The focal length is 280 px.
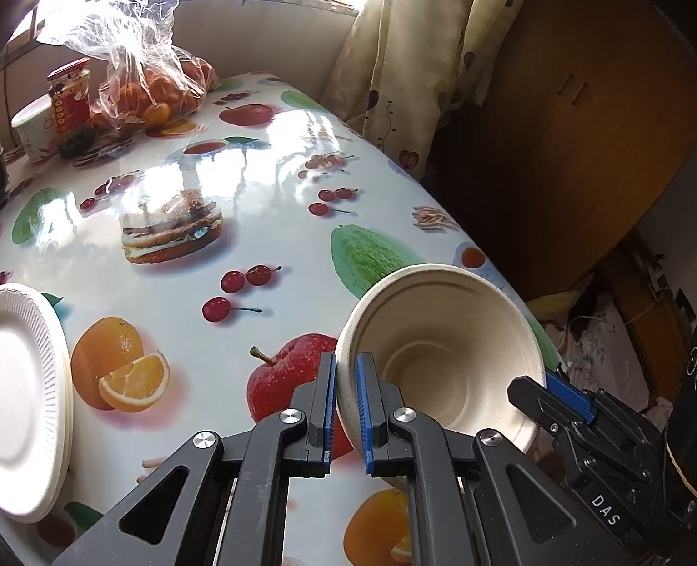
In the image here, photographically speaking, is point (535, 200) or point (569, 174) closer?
point (569, 174)

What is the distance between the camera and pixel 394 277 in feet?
0.492

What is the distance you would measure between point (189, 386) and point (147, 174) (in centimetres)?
23.1

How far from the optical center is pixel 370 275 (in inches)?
9.37

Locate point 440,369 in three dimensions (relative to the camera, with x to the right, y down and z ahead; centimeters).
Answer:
(6.3, 5.9, 17.7)

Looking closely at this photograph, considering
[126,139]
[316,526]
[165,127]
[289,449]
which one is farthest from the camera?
[165,127]

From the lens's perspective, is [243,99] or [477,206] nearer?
[243,99]

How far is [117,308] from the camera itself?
0.148m

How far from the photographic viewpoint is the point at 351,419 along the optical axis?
10.9 cm

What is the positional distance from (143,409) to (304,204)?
22.4 cm

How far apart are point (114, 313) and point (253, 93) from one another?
0.435 metres

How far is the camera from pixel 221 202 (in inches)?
9.17

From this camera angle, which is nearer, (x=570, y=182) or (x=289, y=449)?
(x=289, y=449)

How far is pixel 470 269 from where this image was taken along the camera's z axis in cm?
28.0

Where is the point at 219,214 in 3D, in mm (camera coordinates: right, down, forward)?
(-114, -62, 225)

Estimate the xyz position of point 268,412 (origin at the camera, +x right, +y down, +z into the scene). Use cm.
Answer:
(-4.8, 7.9, 15.1)

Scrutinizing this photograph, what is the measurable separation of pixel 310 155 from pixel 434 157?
31.77 inches

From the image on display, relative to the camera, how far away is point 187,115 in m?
0.310

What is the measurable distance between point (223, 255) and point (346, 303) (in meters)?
0.104

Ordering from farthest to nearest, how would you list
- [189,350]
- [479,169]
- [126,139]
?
[479,169] > [126,139] > [189,350]

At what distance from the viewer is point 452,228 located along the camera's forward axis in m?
0.310

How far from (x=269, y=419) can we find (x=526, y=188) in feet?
3.150

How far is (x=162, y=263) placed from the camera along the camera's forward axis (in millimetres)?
180
